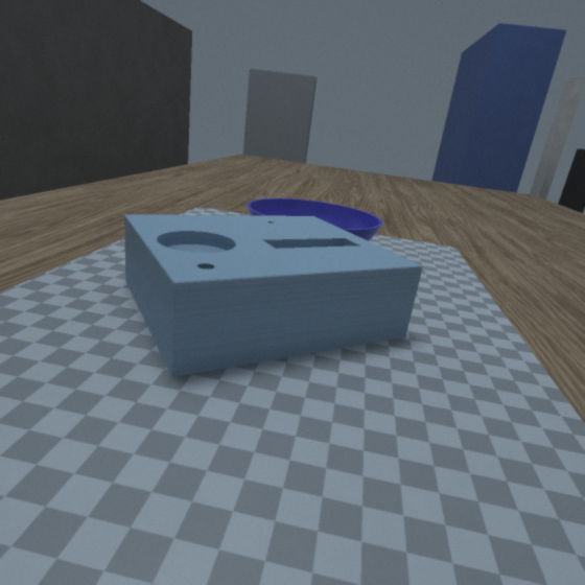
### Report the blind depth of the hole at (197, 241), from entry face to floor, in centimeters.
0.9

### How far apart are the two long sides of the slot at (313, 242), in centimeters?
1.8

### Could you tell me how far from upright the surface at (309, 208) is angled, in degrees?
25

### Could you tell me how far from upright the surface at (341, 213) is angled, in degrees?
25

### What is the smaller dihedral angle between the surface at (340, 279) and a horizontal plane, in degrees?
90

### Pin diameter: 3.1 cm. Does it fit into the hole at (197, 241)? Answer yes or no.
Yes.

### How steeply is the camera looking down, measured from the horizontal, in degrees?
21

